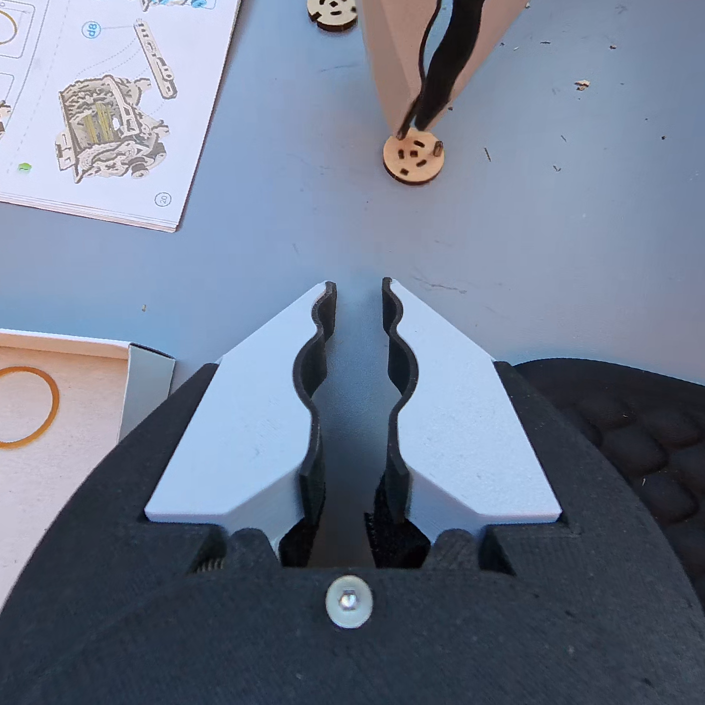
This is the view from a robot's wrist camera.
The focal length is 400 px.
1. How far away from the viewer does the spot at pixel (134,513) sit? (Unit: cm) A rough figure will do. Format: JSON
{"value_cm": 7}
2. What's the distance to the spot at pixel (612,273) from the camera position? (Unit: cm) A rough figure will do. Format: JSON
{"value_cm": 16}
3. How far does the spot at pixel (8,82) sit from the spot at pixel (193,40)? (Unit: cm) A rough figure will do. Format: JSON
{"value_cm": 8}
